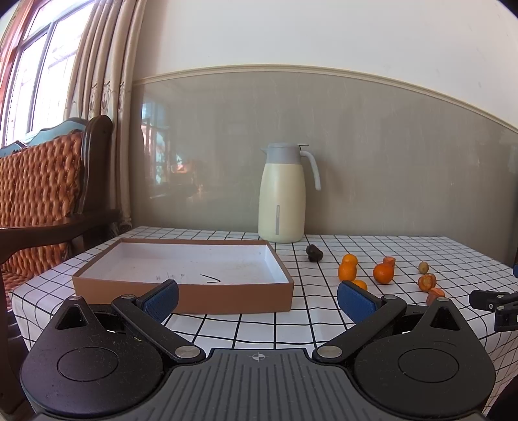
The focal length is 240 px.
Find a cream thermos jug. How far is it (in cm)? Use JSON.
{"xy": [283, 187], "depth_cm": 64.0}
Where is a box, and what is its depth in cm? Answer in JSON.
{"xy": [225, 277], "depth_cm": 43.8}
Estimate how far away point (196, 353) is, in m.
0.060
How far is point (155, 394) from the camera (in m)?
0.042
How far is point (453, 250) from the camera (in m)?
0.578
